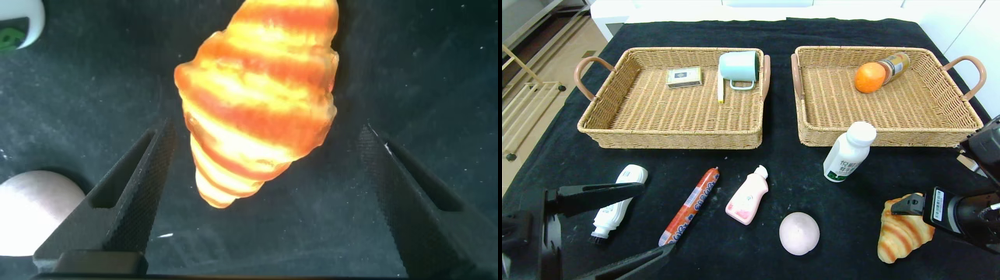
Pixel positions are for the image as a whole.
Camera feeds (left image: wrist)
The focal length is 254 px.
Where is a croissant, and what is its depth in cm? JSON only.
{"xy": [260, 93], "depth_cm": 10.6}
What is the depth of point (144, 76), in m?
0.15
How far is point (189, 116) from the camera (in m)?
0.12
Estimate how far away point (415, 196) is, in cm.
8.2
